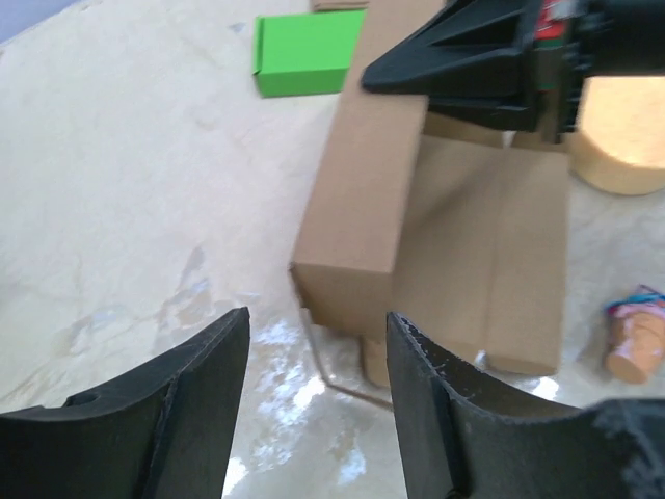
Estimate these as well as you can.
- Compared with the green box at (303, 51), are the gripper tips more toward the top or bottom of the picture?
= Bottom
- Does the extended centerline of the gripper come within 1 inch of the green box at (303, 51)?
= No
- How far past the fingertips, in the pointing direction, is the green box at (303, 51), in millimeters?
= 315
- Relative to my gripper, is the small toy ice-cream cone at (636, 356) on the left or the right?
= right
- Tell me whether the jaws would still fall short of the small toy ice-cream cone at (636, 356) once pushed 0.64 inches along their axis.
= Yes
